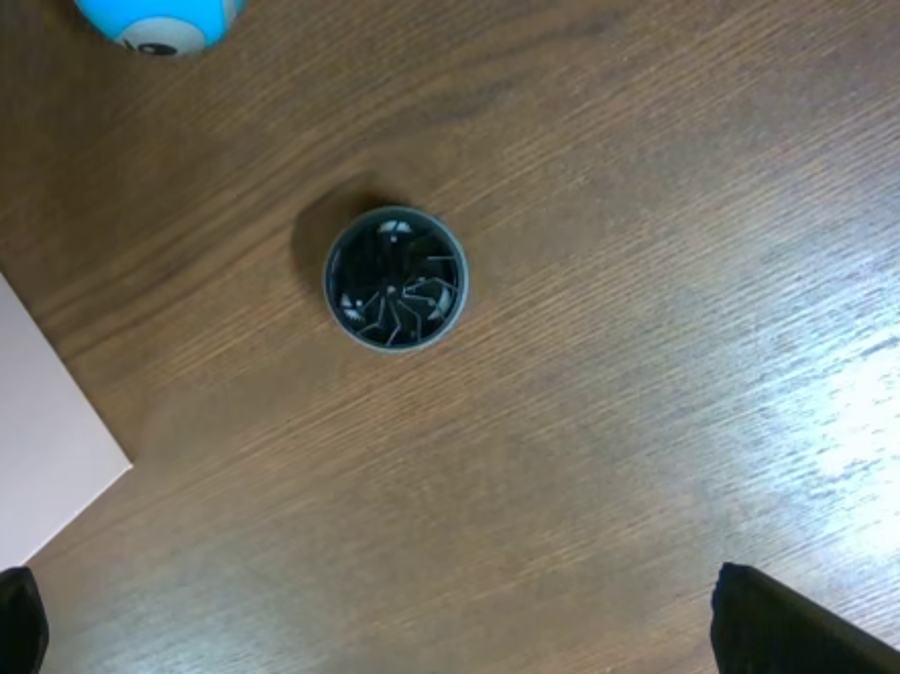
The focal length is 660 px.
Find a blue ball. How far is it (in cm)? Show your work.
Location: (174, 37)
Edges: (96, 27), (229, 27)
Span in the image = 229 - 96 = 133 px
True span: about 4.1 cm
Distance from the camera = focal length * true span / span in the image = 660 * 4.1 / 133 = 20.3 cm
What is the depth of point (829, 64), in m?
0.22
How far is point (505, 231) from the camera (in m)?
0.25
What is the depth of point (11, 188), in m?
0.27
